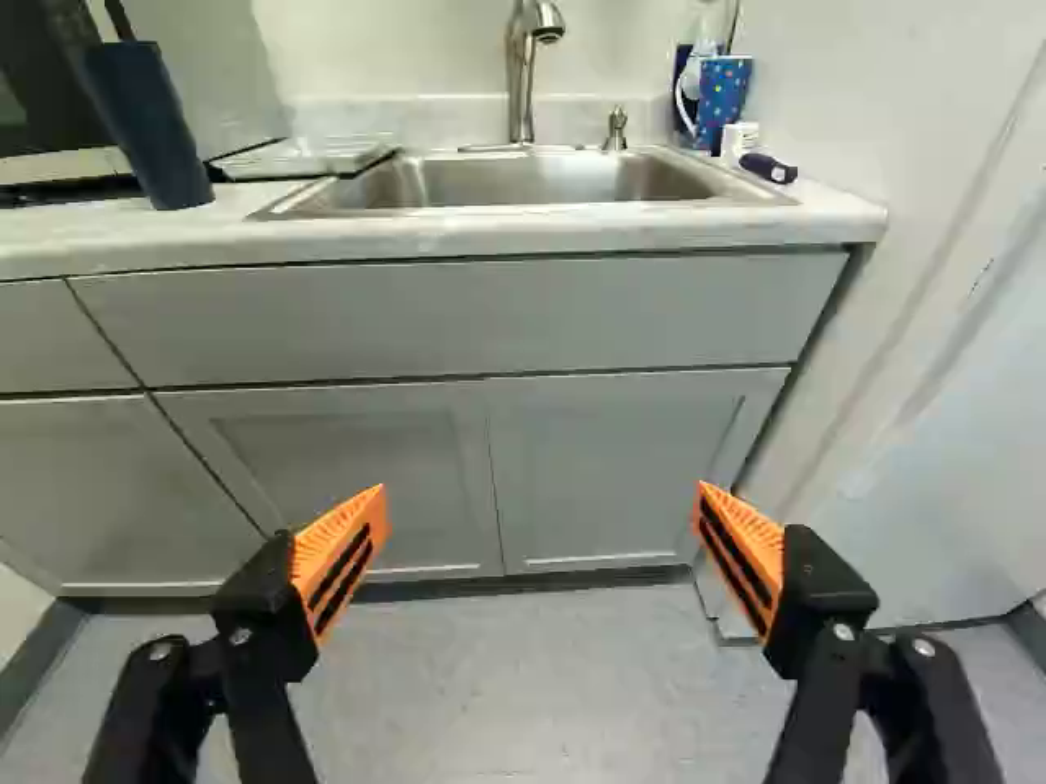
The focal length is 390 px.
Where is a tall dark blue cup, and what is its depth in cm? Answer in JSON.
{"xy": [146, 129], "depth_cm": 40.0}
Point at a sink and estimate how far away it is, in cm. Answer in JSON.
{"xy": [533, 180], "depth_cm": 74.4}
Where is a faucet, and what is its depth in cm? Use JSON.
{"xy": [523, 66], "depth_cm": 65.4}
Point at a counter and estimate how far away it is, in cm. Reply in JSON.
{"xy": [458, 240], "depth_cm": 40.6}
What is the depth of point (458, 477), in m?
0.610
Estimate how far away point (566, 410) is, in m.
0.546
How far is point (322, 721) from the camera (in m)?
0.677
